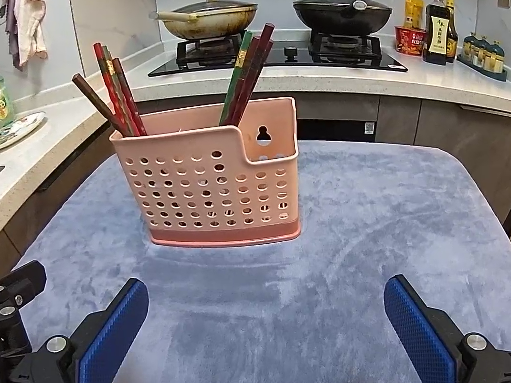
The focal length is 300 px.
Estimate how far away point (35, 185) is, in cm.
42.0
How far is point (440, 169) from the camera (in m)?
0.426
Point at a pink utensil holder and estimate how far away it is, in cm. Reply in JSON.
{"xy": [205, 183], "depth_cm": 28.7}
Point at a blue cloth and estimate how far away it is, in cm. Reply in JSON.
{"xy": [266, 375], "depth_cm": 21.4}
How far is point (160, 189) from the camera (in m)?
0.292
